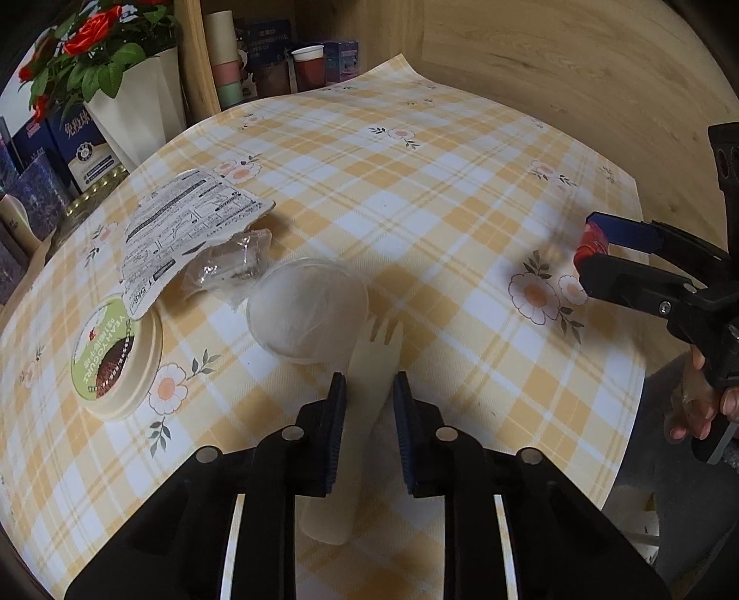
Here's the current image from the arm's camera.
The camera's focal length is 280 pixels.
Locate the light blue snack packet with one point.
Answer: I can't see the light blue snack packet here.
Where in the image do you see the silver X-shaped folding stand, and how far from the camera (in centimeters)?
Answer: I can't spot any silver X-shaped folding stand.
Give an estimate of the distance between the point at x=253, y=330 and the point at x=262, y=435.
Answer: 5.8 centimetres
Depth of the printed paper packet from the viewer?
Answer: Around 16.3 centimetres.
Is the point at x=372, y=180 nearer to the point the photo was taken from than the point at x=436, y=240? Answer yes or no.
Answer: No.
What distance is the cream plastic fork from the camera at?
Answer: Estimated at 14.5 centimetres.
